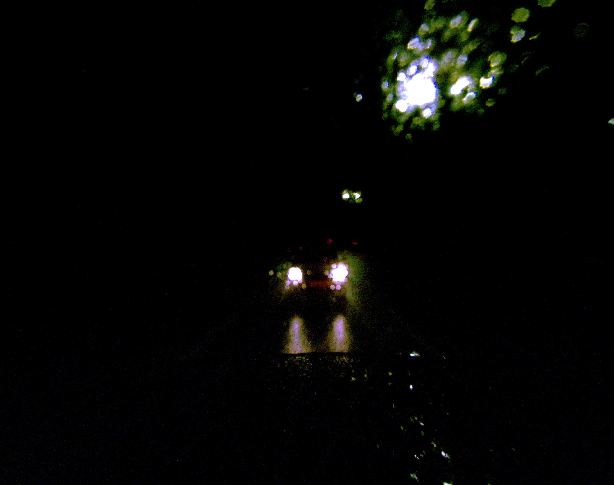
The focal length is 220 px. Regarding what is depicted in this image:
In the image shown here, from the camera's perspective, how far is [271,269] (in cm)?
1322

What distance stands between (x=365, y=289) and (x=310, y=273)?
105 inches

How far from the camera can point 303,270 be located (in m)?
5.98

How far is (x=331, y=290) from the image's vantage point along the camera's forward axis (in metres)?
5.41

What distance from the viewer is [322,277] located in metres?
5.48

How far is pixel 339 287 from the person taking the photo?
5452mm

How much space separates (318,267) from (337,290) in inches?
30.4

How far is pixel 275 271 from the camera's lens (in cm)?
1240

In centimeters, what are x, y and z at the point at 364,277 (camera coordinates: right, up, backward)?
(248, -143, -943)

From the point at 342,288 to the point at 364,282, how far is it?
10.9ft

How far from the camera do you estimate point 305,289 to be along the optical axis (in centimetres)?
530

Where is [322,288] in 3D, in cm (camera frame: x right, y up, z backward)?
(35, -109, -537)

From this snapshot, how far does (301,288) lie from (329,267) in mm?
1004

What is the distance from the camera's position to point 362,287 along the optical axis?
751 centimetres

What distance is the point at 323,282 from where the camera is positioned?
538 cm

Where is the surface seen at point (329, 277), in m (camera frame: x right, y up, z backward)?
(0.56, -0.85, -5.66)
